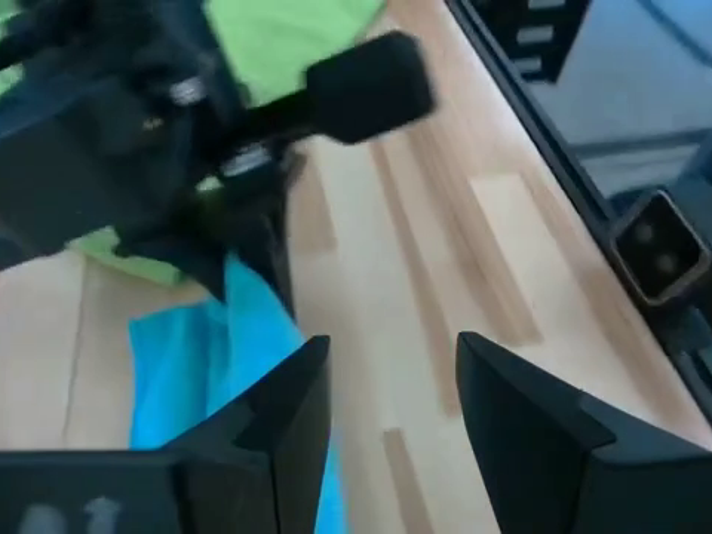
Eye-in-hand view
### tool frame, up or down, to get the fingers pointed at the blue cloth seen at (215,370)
You'd move down.

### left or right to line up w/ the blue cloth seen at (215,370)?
I'm going with left.

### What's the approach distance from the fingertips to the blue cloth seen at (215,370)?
Roughly 9.3 centimeters.

